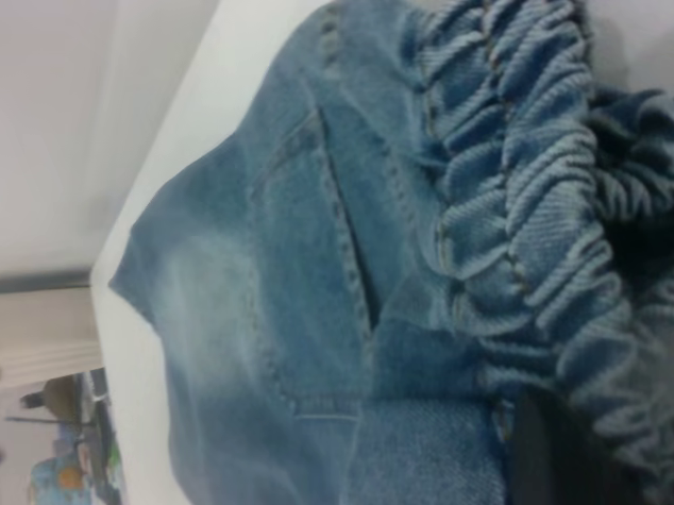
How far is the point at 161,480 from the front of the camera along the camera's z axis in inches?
28.73

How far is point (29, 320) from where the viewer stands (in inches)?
39.63

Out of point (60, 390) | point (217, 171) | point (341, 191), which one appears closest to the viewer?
point (341, 191)

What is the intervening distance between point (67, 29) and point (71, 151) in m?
0.197

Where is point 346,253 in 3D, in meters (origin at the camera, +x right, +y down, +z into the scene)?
(0.004, 0.000, 0.265)

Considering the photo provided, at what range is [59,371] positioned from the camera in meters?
1.054

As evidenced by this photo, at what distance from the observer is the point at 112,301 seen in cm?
92.1

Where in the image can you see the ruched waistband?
(528, 157)

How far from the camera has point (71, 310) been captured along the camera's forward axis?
104.3 cm

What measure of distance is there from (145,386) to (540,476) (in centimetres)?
75.0

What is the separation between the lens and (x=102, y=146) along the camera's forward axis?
25.74 inches

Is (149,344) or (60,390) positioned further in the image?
(60,390)

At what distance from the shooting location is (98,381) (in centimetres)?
179.5

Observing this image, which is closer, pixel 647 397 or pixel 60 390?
pixel 647 397

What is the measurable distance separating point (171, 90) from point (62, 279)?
589 mm

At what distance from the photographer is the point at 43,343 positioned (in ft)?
3.304

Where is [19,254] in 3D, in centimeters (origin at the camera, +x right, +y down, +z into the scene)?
(-43.9, 0.3, 89.9)

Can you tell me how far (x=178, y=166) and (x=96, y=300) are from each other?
556mm
